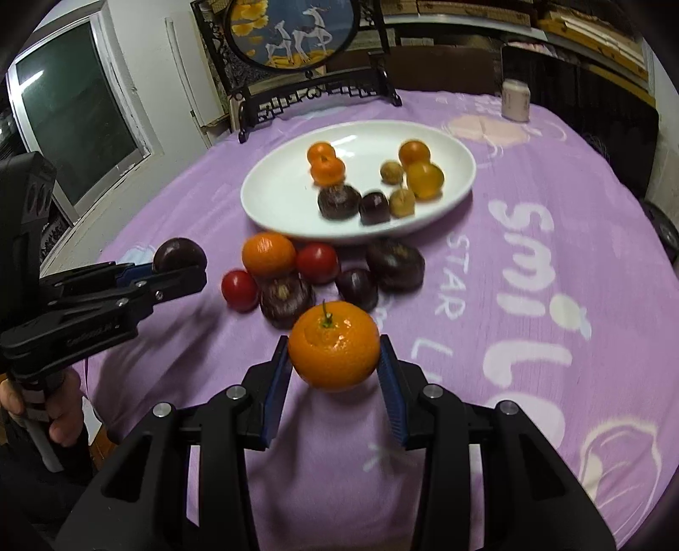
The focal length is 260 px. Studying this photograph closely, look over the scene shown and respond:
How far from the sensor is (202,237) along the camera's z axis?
0.275 meters

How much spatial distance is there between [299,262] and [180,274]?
8.7cm

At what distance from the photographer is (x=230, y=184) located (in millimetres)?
359

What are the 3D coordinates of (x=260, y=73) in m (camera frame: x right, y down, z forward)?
(-0.460, -1.236, 1.173)

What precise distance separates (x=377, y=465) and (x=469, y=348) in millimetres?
89

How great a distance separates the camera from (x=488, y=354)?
138 mm

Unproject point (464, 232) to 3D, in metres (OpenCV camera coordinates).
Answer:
(0.113, -0.039, 0.207)

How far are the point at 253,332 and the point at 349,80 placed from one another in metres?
0.619

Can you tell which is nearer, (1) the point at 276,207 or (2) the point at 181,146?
(1) the point at 276,207

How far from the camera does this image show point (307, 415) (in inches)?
5.43

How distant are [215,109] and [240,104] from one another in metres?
1.090

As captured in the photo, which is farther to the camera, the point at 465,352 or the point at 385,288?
the point at 385,288

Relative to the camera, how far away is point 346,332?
3.89 inches

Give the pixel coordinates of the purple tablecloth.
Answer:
(551, 178)

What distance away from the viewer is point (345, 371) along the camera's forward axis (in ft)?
0.310

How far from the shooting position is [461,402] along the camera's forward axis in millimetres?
68

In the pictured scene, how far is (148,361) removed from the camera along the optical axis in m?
0.178

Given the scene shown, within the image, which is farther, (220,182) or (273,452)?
(220,182)
